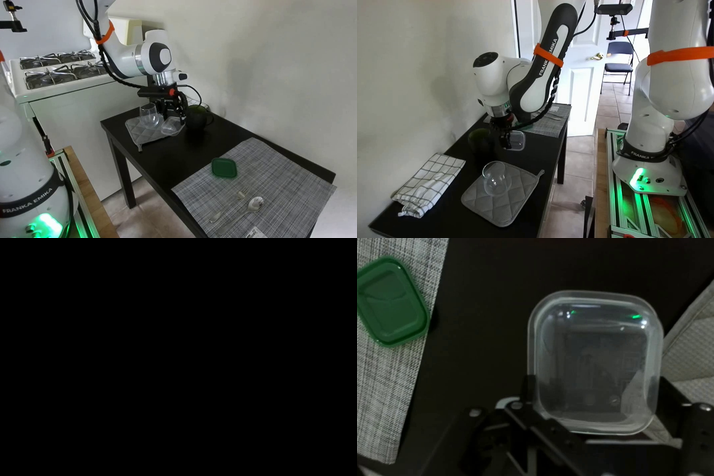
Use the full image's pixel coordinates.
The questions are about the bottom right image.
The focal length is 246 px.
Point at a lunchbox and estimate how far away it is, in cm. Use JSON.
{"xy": [589, 372], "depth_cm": 17.9}
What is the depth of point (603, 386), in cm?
18.0
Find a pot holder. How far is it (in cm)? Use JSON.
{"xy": [702, 342], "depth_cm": 22.2}
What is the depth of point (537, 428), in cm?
9.4
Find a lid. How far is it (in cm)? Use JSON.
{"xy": [388, 303], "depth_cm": 28.4}
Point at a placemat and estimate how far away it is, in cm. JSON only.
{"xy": [369, 386], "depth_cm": 33.5}
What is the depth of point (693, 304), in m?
0.218
